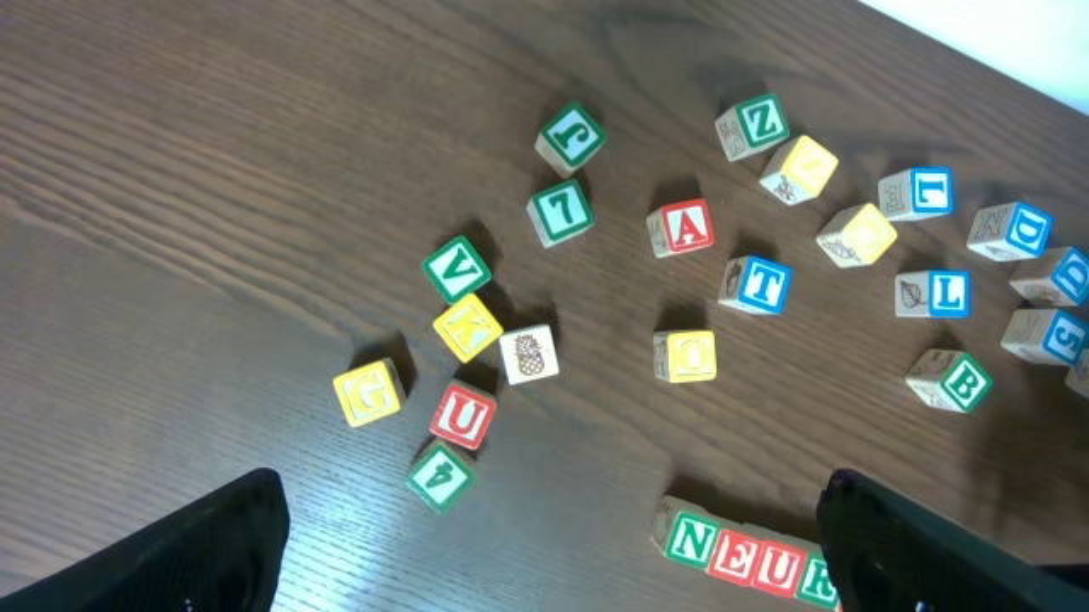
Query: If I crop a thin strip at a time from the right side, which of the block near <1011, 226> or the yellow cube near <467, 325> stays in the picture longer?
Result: the yellow cube
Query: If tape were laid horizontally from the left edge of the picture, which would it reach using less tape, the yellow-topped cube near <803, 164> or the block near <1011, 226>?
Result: the yellow-topped cube
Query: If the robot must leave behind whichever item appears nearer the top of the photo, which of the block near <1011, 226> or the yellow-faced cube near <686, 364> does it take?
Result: the yellow-faced cube
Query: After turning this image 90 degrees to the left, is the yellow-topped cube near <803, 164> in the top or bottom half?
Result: top
